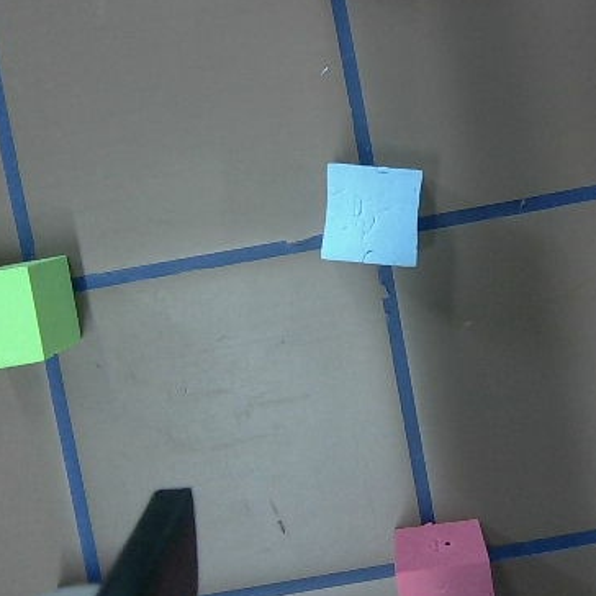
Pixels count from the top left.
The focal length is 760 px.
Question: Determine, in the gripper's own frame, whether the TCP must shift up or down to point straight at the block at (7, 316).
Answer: You'd move down.

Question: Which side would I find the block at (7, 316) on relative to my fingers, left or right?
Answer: Left!

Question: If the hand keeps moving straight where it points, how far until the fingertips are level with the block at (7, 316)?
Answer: 30.6 centimetres from the fingertips.

